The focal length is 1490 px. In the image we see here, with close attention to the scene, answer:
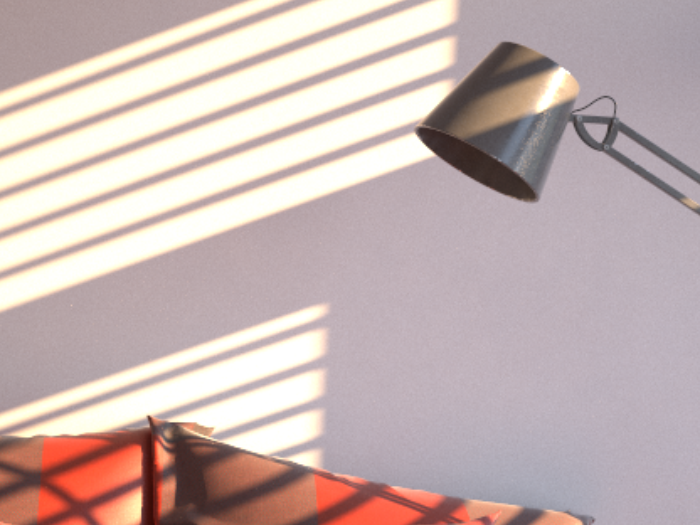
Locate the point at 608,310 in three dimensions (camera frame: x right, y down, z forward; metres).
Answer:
(0.44, 0.09, 2.63)

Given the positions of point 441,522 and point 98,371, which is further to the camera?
point 98,371

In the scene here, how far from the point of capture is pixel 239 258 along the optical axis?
8.54ft

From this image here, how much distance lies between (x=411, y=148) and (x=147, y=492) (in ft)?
2.45

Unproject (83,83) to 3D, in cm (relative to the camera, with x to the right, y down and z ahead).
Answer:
(-46, -31, 259)

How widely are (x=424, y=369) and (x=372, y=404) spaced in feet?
0.36

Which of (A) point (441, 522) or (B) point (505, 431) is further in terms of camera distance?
(B) point (505, 431)

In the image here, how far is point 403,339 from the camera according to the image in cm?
262

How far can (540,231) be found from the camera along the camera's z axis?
2.62 m

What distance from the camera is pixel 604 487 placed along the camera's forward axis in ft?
8.65

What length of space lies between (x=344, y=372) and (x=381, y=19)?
0.60 meters

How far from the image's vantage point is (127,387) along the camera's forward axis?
2603 millimetres

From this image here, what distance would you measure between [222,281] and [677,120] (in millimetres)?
810

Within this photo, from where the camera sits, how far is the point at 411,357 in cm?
262

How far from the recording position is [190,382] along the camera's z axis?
2.61 m

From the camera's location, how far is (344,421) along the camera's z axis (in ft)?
8.59

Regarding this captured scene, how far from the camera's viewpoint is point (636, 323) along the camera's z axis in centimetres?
263

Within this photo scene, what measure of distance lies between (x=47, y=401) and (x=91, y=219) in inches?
13.0

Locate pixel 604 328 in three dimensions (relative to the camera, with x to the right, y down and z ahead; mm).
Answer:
(434, 117, 2632)

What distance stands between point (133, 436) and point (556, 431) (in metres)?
0.74

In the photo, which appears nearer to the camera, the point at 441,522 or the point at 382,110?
the point at 441,522
